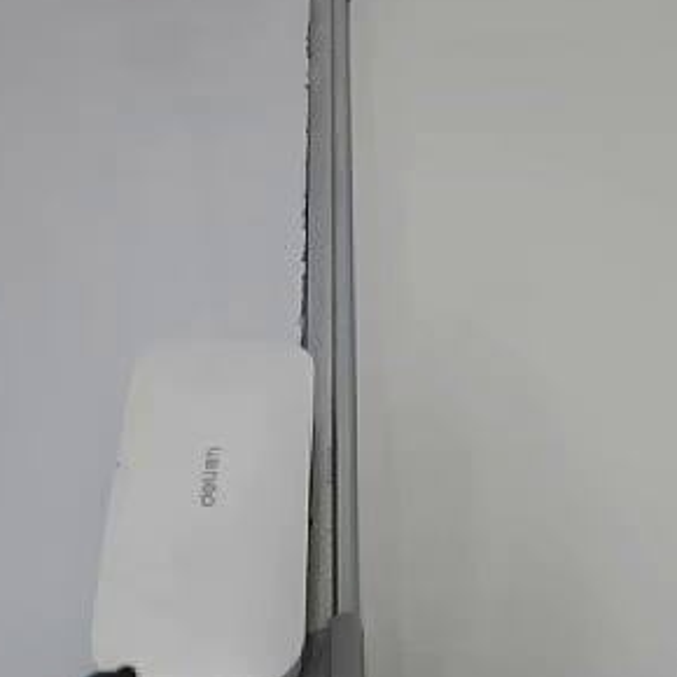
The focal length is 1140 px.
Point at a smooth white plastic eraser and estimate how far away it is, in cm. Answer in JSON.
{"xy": [199, 601], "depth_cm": 33.5}
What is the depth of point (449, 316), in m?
0.459
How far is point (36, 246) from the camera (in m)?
0.462
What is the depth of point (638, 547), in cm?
39.7
